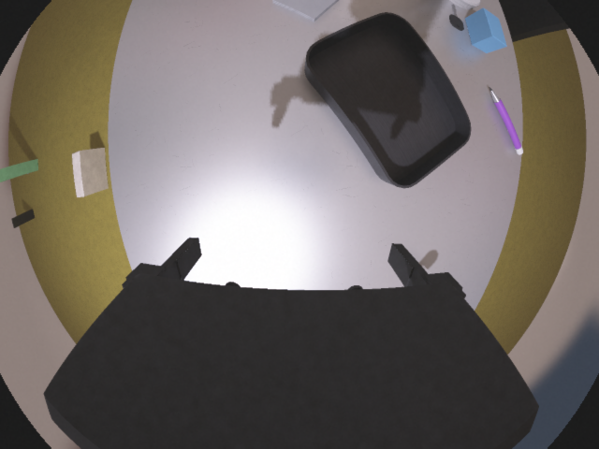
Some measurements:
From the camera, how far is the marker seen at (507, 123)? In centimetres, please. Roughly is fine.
16 cm.
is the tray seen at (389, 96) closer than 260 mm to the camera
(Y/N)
Y.
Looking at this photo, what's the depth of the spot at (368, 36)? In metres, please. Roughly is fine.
0.14 m.
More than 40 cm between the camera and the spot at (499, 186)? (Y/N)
N.
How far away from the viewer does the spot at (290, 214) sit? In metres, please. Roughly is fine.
0.21 m.
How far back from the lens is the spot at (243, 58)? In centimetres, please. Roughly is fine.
15 cm.
